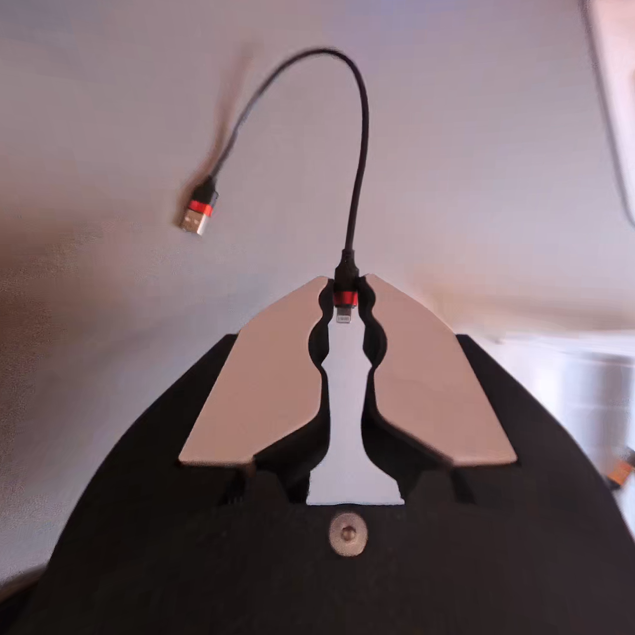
**What's the z-distance of the loose USB-A plug seen at <196, 211> from the camera, in millimeters?**
Roughly 205 millimetres.

**What is the direct line distance between the point at <217, 208> and the loose USB-A plug seen at <196, 211>, in millimeters?**
Roughly 13 millimetres.

**Checking: how far is the grey worktop seen at <488, 162> from my camera right now, in millimeters?**
Looks like 231 millimetres.

**How far is the point at <317, 4> from me, looking through this camera, in millimeters?**
Looks like 213 millimetres.

**What's the as-the-crow-flies distance from the grey worktop seen at <488, 162> to the point at <215, 95>, in millimeters?**
About 194 millimetres.

**Determine the additional camera distance of the point at <633, 289> over the point at <215, 95>. Report lengths in millimeters.**
I'd say 41 millimetres.

